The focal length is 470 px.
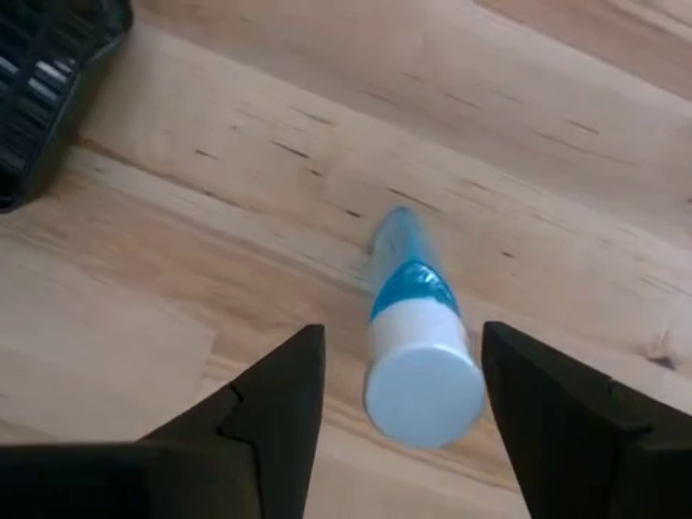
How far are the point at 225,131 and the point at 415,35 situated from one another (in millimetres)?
70

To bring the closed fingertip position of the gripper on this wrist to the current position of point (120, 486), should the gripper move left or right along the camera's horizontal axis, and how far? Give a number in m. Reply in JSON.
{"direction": "left", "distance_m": 0.032}

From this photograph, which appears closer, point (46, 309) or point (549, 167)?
point (549, 167)

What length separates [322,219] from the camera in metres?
0.167

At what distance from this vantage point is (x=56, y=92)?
0.143 metres

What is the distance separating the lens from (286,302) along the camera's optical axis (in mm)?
176

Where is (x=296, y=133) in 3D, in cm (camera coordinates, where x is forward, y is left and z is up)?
(15.8, 1.7, 4.3)

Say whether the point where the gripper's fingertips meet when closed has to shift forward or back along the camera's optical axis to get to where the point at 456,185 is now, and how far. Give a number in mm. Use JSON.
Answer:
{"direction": "forward", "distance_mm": 52}

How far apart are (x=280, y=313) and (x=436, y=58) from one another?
4.13 inches

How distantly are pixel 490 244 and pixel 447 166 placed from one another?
32 millimetres

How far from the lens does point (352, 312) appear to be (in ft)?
0.578

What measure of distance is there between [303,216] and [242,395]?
103mm

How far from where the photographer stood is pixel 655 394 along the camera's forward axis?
17.9 centimetres

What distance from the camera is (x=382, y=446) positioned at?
193 millimetres

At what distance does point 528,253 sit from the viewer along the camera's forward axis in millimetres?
166

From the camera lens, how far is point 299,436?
0.259 ft

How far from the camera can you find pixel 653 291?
0.167 meters

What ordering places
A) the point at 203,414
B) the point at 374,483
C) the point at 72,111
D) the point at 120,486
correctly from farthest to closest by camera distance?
1. the point at 374,483
2. the point at 72,111
3. the point at 203,414
4. the point at 120,486

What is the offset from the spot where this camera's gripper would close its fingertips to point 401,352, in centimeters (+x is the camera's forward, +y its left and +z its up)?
(-2.6, 0.6, 0.2)

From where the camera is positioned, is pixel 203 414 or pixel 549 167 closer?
pixel 203 414

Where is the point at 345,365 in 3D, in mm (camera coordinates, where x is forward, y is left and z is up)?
(183, 0, -41)

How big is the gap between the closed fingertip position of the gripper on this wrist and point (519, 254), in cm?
7.7

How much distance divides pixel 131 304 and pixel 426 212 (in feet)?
0.379

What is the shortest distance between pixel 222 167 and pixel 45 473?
0.452 feet

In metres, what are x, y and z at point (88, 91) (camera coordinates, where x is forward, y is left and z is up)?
(0.152, 0.082, 0.054)

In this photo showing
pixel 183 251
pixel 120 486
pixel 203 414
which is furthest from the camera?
pixel 183 251
